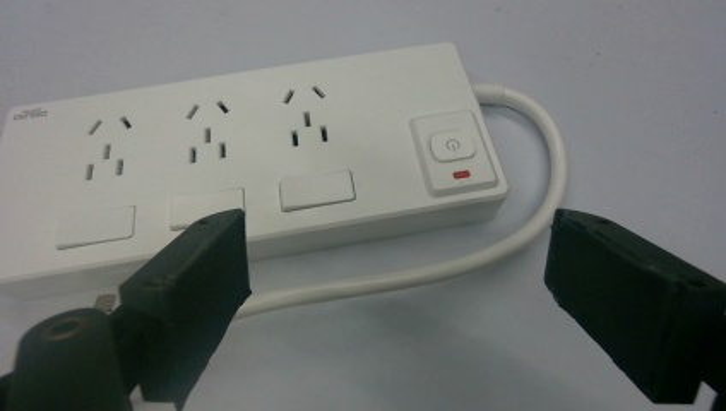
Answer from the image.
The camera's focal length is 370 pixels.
1. Estimate how far from the lens the spot at <288, 214> is.
147 millimetres
2. The spot at <430, 339> closer than 210 millimetres to the lens?
yes
3. What is the distance between the spot at <492, 269> and the spot at <288, 214>, measured point to point?
89 millimetres
4. Which is closer: the spot at <499, 204>, the spot at <158, 298>?
the spot at <158, 298>
5. Please report the distance between the lens and the spot at <617, 387>.
141 millimetres
6. How far away does the spot at <492, 269> sit from the point where this was shot?
160 millimetres
7. Camera-to-spot at <552, 377> range?
143 millimetres
